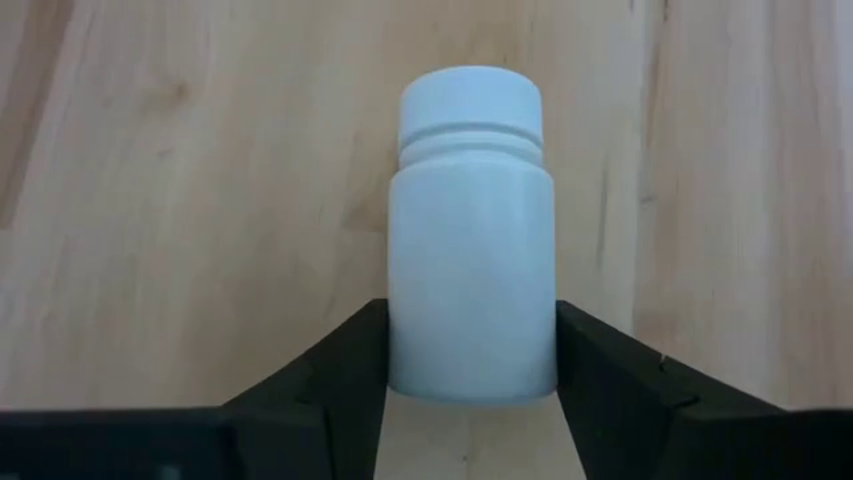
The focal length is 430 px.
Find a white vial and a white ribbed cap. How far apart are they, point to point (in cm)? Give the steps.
White vial: pixel (472, 298), depth ≈ 8.4 cm
White ribbed cap: pixel (463, 98), depth ≈ 9.2 cm
Gap across the image ≈ 4.2 cm
Depth gap = 9.2 - 8.4 = 0.8 cm
Total distance = √(gap across the image² + depth gap²) = √(4.2² + 0.8²) = 4.3 cm
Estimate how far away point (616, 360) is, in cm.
7.3
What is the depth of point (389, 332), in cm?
9.5
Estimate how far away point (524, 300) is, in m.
0.086
